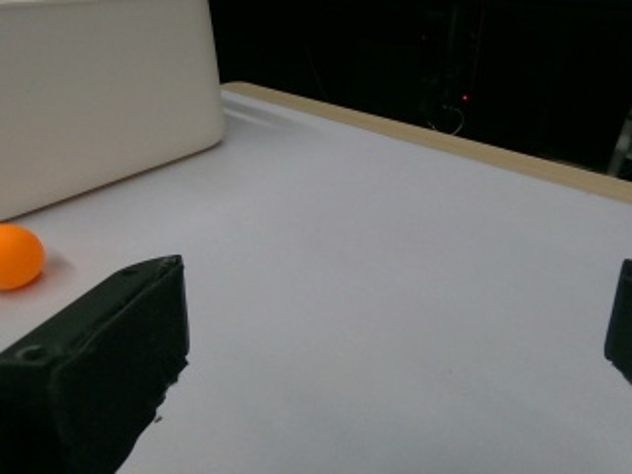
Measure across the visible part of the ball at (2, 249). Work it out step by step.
Physical size ~ 4.0 cm
Endpoints: (2, 224), (2, 291)
Size in the image = 291 - 224 = 67 px
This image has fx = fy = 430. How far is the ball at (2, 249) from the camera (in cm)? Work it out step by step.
Distance = focal length * physical size / size in the image = 430 * 4.0 / 67 = 25.7 cm
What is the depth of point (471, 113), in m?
1.556
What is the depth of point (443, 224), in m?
0.313
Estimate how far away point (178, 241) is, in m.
0.307
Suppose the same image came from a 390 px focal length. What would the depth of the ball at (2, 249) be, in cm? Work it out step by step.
Distance = focal length * physical size / size in the image = 390 * 4.0 / 67 = 23.3 cm
